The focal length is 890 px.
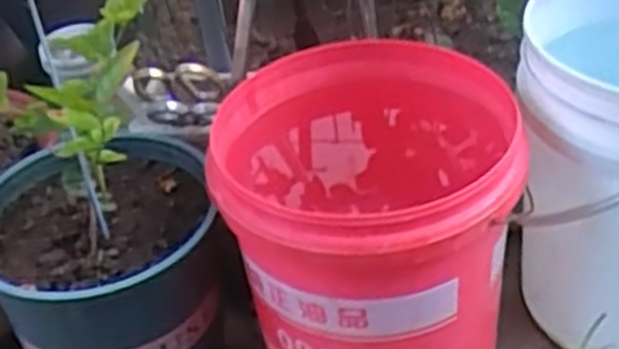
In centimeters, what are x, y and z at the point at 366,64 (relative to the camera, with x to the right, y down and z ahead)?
(5.9, -11.5, 92.8)

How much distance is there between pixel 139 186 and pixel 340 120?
0.889 feet

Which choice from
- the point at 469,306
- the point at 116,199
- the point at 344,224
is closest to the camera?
the point at 344,224

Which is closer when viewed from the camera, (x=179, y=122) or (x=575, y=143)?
(x=575, y=143)

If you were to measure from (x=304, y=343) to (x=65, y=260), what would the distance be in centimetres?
24.9

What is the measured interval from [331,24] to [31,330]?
490 millimetres

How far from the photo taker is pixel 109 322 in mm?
832

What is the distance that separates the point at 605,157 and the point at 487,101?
0.13 m

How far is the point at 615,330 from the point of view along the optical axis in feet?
2.98

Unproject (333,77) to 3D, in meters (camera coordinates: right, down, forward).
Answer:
(0.026, -0.102, 0.936)

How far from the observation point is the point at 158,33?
52.52 inches

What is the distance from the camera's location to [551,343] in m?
1.01

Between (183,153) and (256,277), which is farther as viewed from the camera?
(183,153)

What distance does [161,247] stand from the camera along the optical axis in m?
0.86

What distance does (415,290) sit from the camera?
793 millimetres

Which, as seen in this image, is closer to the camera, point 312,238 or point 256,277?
point 312,238

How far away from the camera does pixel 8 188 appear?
0.96 meters

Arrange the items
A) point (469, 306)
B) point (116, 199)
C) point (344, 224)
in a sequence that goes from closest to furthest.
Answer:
point (344, 224) → point (469, 306) → point (116, 199)

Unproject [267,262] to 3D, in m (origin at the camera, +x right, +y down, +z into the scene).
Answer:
(-0.039, 0.079, 0.815)

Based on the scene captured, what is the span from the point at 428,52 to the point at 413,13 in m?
0.48

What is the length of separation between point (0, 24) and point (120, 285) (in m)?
0.60

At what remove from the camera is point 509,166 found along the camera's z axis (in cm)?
76.4

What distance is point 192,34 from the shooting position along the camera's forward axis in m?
1.32
